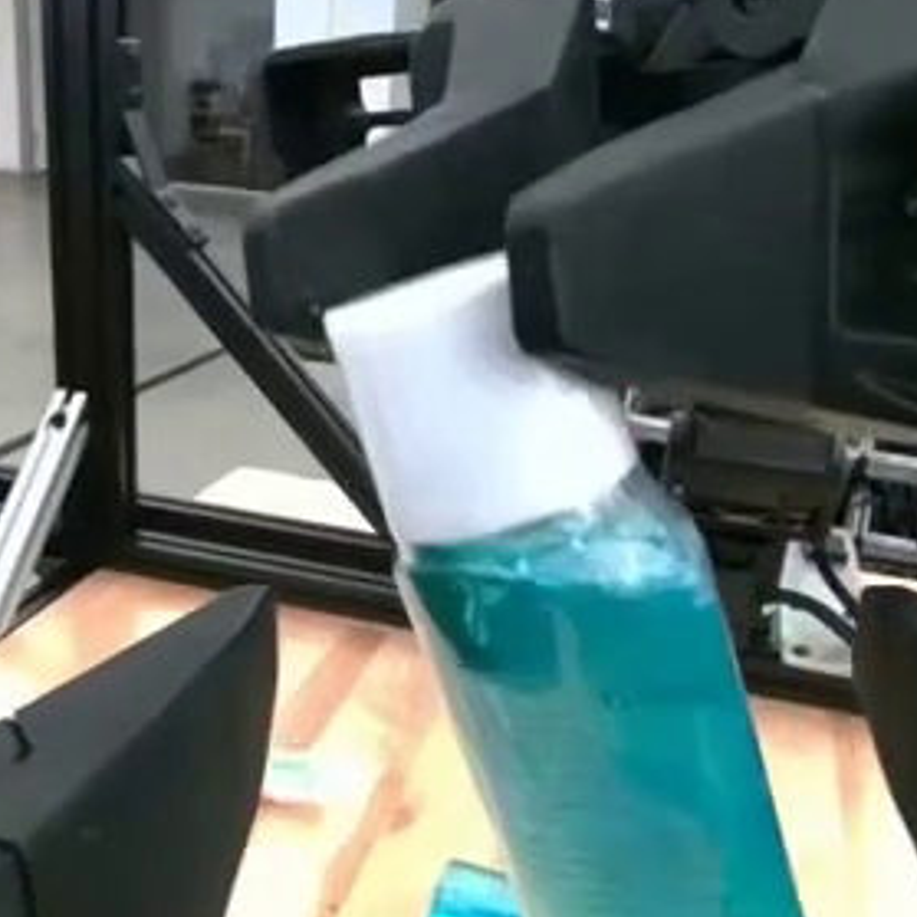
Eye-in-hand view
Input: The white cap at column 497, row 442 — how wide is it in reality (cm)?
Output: ~1.7 cm
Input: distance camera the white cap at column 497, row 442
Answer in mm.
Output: ~83 mm
